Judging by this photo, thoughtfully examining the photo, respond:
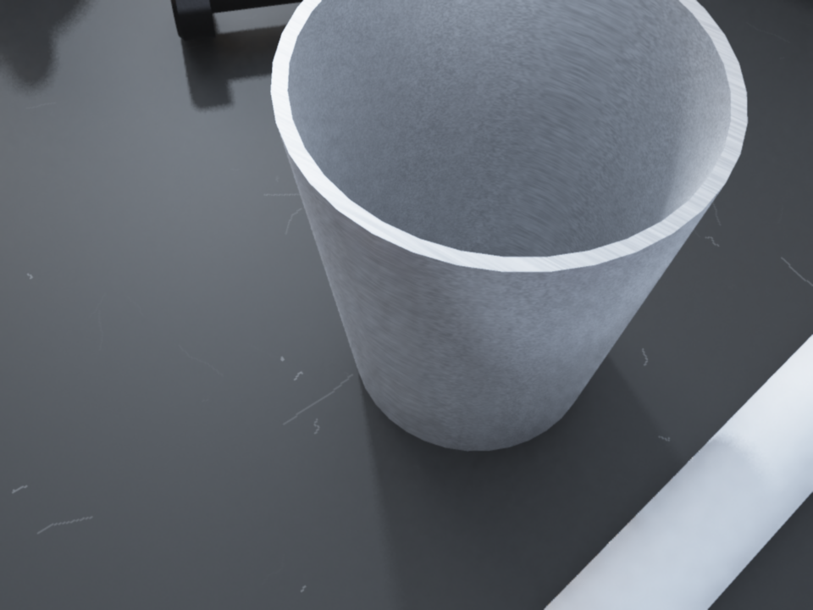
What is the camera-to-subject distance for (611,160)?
24.9 centimetres

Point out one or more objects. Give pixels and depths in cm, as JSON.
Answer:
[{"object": "cup", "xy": [500, 179], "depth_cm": 27.5}]

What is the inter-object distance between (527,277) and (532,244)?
0.365 feet

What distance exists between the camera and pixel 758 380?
0.28m

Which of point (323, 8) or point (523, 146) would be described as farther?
point (523, 146)

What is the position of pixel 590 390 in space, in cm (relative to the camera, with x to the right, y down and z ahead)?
(4.9, 2.3, 27.7)

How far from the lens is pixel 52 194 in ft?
1.01

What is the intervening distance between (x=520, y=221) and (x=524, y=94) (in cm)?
4.2

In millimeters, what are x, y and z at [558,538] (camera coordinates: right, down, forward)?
(37, 57, 255)

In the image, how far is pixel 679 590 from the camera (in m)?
0.22

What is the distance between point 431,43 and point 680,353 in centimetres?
10.9

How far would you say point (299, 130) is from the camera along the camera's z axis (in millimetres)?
206

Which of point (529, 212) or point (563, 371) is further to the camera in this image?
point (529, 212)

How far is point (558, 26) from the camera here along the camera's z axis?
0.24 meters

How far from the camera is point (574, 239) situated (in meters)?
0.27

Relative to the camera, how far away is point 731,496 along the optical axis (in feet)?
0.77

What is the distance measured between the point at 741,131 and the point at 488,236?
0.11 meters

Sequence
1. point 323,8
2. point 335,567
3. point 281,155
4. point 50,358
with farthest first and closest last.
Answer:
point 281,155 > point 50,358 > point 335,567 > point 323,8
